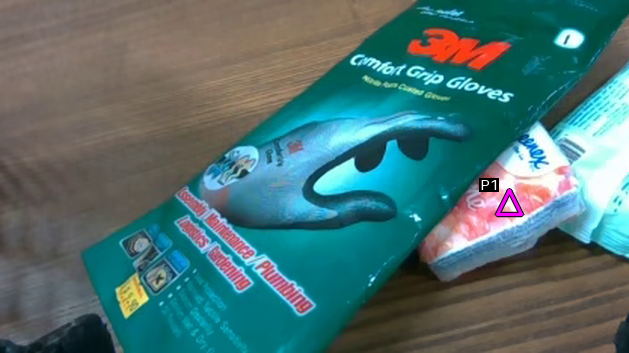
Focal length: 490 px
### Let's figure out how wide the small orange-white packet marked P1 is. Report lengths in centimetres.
About 3.8 cm

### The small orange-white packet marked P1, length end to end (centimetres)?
About 7.1 cm

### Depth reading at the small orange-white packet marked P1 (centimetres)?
About 20.2 cm

